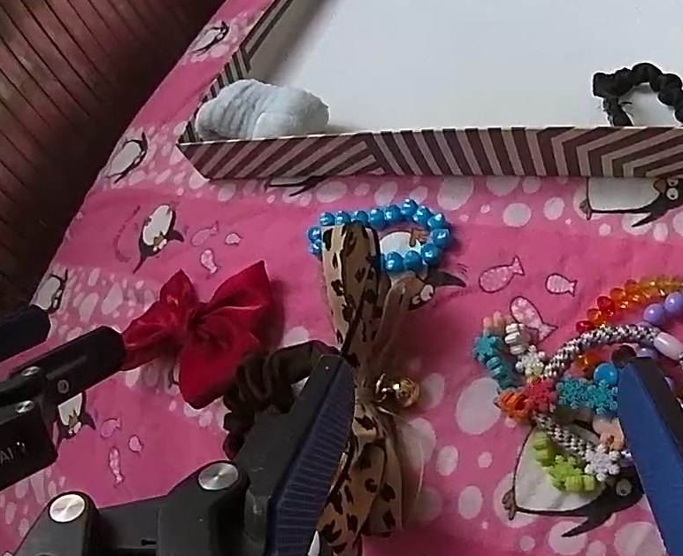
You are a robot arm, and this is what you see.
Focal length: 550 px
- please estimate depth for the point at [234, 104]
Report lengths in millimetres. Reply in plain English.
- I'd say 329 millimetres.
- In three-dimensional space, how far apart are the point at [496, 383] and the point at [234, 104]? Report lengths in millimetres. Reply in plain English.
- roughly 232 millimetres
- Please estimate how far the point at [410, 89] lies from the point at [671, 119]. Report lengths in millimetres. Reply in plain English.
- Roughly 162 millimetres.
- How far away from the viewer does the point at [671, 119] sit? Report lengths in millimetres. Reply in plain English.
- I'd say 231 millimetres.
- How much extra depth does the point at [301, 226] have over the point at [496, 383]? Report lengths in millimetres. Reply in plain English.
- The gap is 94 millimetres.
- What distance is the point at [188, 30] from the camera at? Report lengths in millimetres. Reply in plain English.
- It's roughly 657 millimetres from the lens.
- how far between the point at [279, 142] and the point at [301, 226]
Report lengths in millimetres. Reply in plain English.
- Looks like 48 millimetres.
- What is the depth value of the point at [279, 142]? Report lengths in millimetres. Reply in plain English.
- It's about 297 millimetres away.
